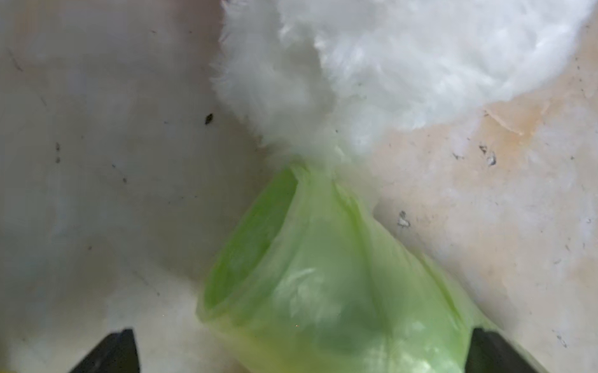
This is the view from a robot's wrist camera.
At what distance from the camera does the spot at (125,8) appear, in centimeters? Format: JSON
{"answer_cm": 13.9}
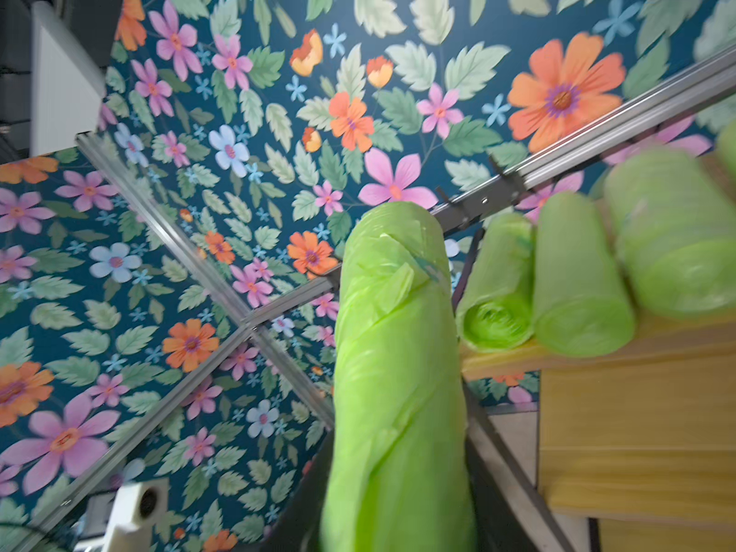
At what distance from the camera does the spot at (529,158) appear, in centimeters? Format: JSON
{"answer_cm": 37.2}
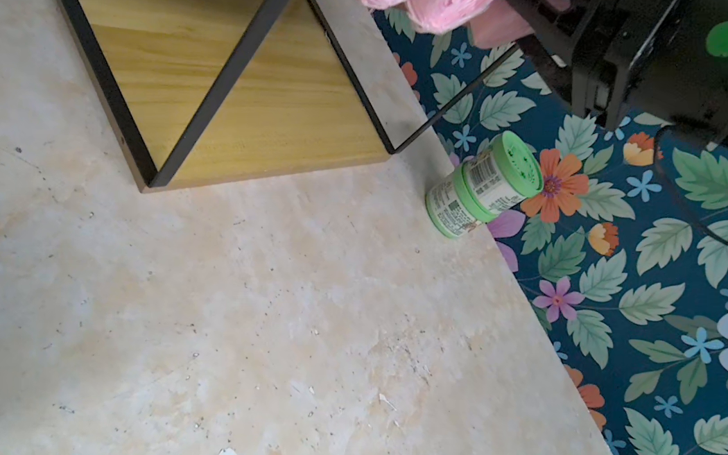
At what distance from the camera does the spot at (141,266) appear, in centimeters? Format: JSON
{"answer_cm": 27.9}
